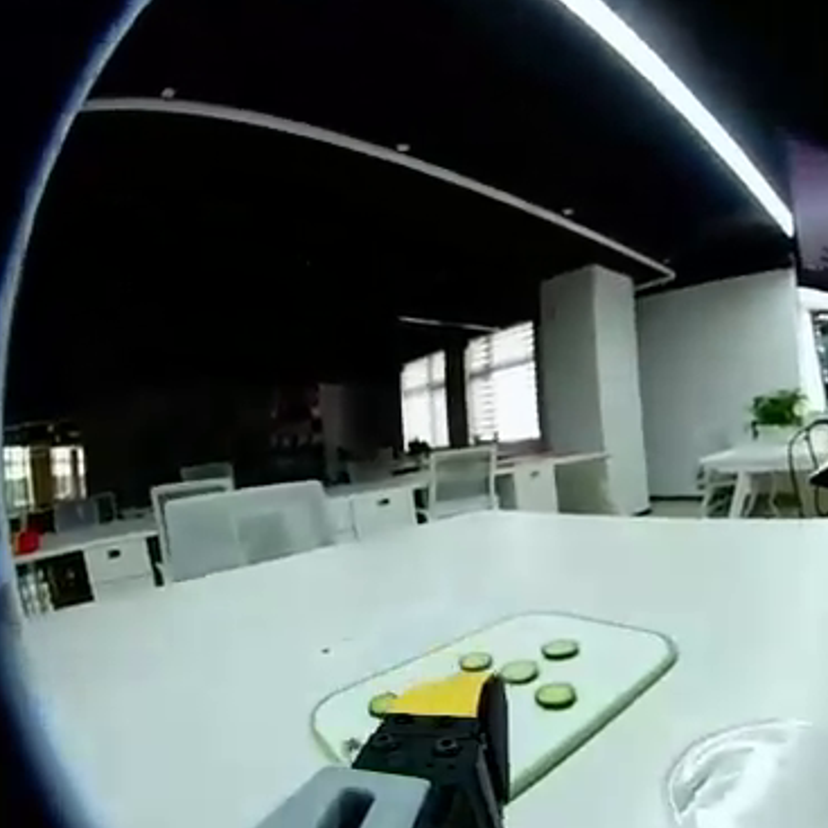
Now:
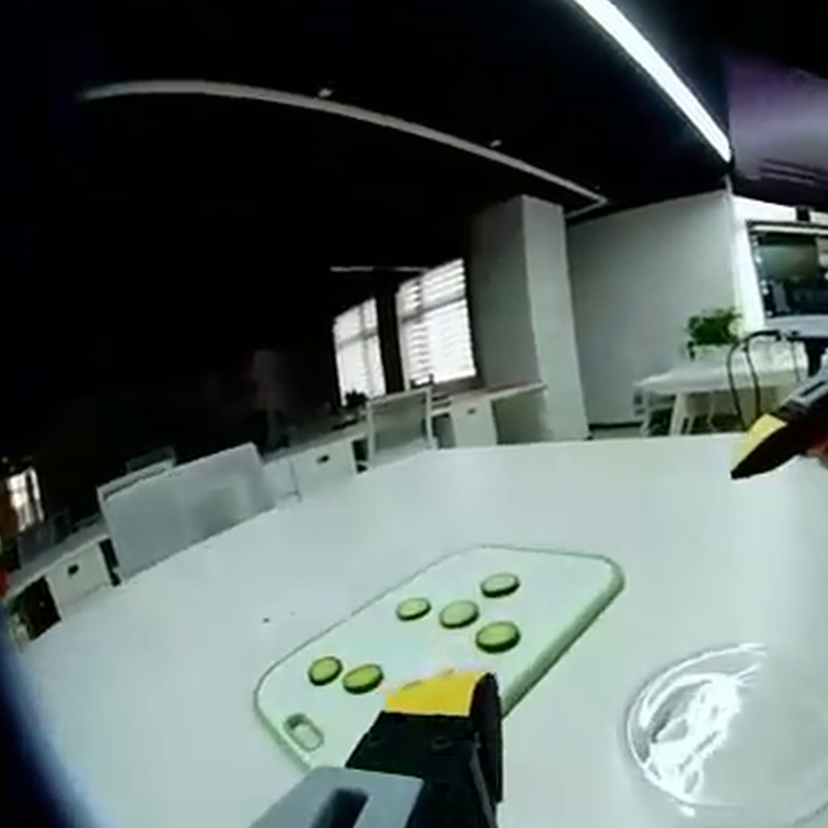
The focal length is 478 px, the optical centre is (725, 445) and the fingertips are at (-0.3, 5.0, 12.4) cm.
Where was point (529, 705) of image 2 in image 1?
[580, 758]
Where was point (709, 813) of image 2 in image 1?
out of view
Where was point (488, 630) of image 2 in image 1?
[547, 689]
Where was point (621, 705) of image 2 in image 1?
[665, 763]
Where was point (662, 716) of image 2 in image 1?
[702, 775]
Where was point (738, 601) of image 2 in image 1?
[785, 681]
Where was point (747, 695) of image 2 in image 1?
[782, 764]
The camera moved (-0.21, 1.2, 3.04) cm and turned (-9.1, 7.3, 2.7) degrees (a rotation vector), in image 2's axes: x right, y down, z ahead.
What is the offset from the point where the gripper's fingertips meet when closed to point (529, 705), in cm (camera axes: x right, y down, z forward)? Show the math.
Match in image 1: (580, 758)
Lens distortion: too large to triangulate
Estimated depth ≈ 21.2 cm
Right of the camera ≈ -10.5 cm
Down from the camera ≈ 13.8 cm
From the fingertips = (right, down, depth) − fingertips = (-10.5, 13.8, 21.2) − (-0.3, 5.0, 12.4) = (-10.2, 8.8, 8.8) cm
Between the fingers? no
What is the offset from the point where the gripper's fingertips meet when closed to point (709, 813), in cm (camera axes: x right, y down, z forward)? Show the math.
Match in image 1: out of view, so can't triangulate
Estimated depth ≈ 14.5 cm
Right of the camera ≈ -0.6 cm
Down from the camera ≈ 14.3 cm
From the fingertips = (right, down, depth) − fingertips = (-0.6, 14.3, 14.5) − (-0.3, 5.0, 12.4) = (-0.3, 9.3, 2.1) cm
Between the fingers? no
